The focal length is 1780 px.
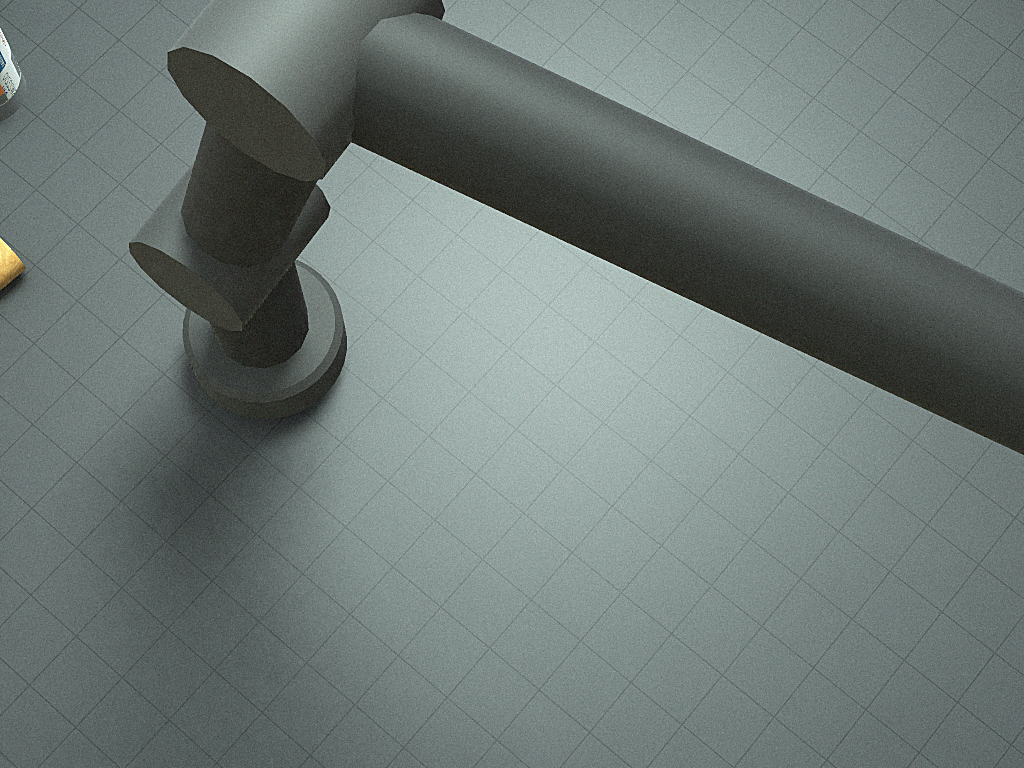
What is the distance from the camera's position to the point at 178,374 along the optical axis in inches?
39.60

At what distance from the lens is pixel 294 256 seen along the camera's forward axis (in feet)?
2.839

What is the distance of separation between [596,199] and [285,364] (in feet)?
1.305

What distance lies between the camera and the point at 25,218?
1.040 meters

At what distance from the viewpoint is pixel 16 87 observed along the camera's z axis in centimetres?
105.1

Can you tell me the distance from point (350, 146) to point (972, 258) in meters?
0.370

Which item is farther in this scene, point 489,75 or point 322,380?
point 322,380

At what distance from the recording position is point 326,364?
0.973 metres

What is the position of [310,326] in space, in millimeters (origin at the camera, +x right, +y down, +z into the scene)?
(-111, -32, 979)

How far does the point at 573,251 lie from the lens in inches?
40.70

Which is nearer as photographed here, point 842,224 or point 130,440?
point 842,224

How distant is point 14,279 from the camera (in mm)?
1026

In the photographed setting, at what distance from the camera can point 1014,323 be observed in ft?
2.010

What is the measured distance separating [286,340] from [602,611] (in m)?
0.223

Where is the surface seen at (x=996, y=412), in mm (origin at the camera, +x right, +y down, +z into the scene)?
(168, 10, 617)

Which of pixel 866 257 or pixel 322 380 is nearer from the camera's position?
pixel 866 257

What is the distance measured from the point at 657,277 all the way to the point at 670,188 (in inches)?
1.35

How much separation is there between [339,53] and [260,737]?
455 mm

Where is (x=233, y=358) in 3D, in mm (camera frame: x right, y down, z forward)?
(-151, -14, 969)

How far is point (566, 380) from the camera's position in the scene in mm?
1006

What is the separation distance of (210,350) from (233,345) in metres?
0.033
